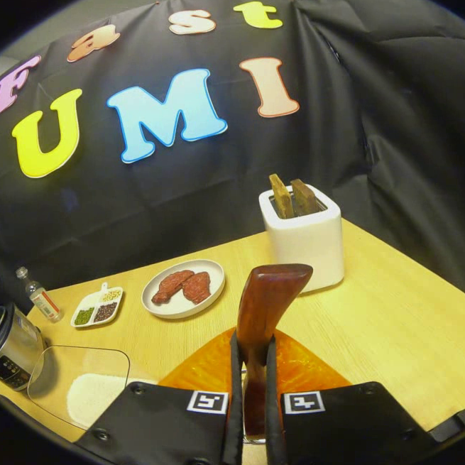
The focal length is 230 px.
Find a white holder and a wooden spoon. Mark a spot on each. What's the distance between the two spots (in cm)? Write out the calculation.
White holder: at (304, 237), depth ≈ 33.0 cm
Wooden spoon: at (276, 281), depth ≈ 9.4 cm
Offset in the image plane ≈ 6.7 cm
Depth offset = 33.0 - 9.4 = 23.6 cm
Distance = √(offset in the image plane² + depth offset²) = √(6.7² + 23.6²) = 24.5 cm
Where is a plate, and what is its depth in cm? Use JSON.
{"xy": [178, 308], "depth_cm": 44.5}
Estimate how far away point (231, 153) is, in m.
0.71
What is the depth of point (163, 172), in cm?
67.8
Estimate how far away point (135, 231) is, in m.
0.72
